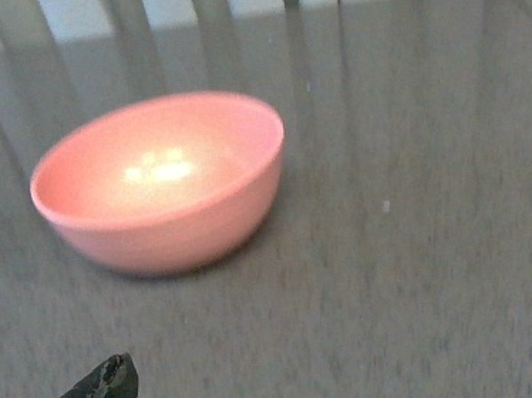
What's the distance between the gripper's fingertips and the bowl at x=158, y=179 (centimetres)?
29cm
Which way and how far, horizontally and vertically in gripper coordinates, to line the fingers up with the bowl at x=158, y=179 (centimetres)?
10cm to the left, then 8cm down
